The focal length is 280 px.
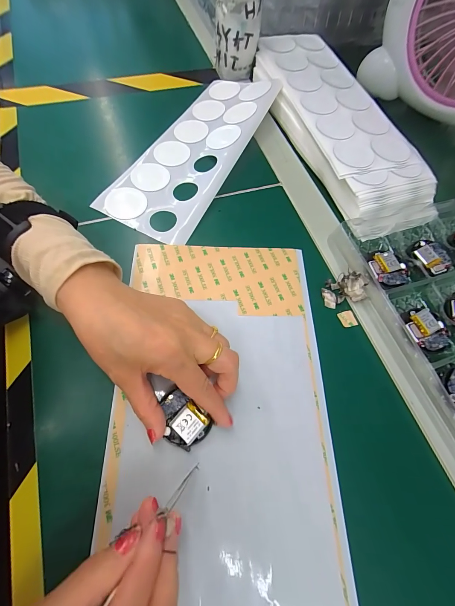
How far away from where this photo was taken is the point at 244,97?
367 mm

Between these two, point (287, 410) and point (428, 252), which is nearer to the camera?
point (287, 410)

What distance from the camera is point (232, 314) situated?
0.255 metres

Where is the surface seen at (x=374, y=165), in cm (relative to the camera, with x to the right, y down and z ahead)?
(15.8, -14.9, 30.4)

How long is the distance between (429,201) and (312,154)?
142 millimetres

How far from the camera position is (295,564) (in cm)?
18.5

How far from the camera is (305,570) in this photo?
184 mm

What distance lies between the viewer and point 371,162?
0.306 meters

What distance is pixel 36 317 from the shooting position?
23.4cm

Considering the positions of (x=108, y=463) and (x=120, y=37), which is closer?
(x=108, y=463)

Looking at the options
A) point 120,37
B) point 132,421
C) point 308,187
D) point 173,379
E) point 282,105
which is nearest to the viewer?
point 173,379

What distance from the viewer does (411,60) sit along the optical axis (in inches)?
15.31

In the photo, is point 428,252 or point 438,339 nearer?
point 438,339

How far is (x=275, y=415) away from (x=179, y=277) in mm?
148

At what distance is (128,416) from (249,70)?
47.9 cm

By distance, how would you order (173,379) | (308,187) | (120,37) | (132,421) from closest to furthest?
(173,379)
(132,421)
(308,187)
(120,37)

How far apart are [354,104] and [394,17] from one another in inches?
6.13

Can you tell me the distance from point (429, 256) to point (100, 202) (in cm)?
35.0

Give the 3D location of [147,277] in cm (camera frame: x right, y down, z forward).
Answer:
(-7.7, -2.4, 26.3)

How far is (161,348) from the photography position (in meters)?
0.178

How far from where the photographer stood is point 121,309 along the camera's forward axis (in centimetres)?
18.6

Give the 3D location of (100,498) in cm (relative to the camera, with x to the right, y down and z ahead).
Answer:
(-8.7, 13.4, 19.1)

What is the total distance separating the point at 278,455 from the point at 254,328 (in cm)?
10.1
